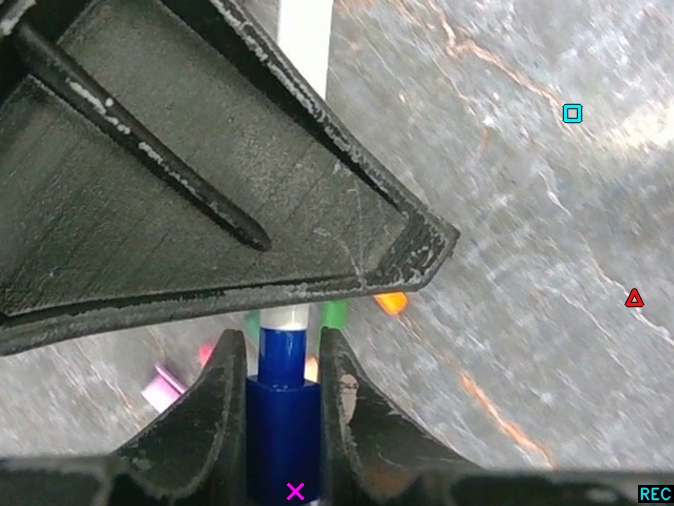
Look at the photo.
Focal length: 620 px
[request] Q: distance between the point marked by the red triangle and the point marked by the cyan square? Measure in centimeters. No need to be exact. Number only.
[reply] 9
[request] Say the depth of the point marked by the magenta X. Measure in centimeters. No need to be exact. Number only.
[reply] 12
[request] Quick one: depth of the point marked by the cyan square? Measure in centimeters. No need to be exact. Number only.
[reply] 27
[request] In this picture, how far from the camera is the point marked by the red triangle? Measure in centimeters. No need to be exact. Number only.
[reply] 28
